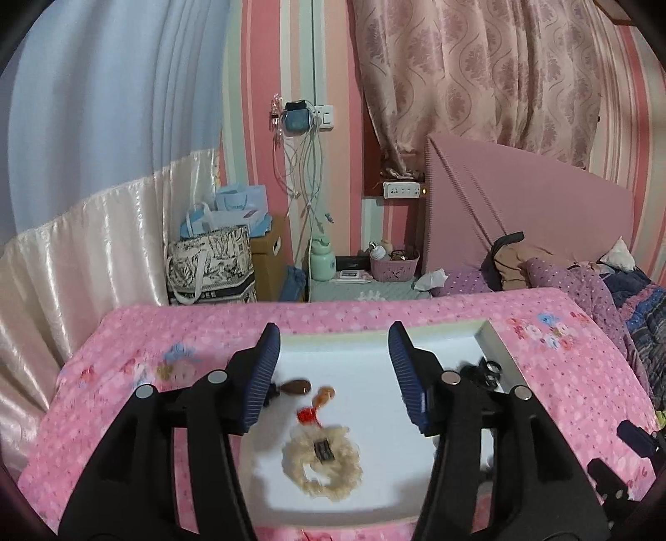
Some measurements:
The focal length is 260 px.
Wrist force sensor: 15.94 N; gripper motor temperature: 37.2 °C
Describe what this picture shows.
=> Two black gripper fingers reach over a white tray holding a fluffy cream ring and other small items on a pink floral cloth, in a bedroom with striped wallpaper and curtains.
How much distance separates the camera from the tray seen at (495, 346)? Say it as you would aloud.
=> Twelve inches
Can you tell me which is farther away, pixel (202, 254) or pixel (346, 332)?
=> Pixel (202, 254)
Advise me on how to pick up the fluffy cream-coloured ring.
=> Grip it gently, without crushing it.
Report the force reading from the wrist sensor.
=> The wrist force sensor reads 15.94 N.
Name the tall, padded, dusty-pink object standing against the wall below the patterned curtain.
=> A bed headboard.
Distance from camera to pixel (302, 382) minus distance to pixel (241, 408): what is it? Say it as you would aloud.
=> Nine inches
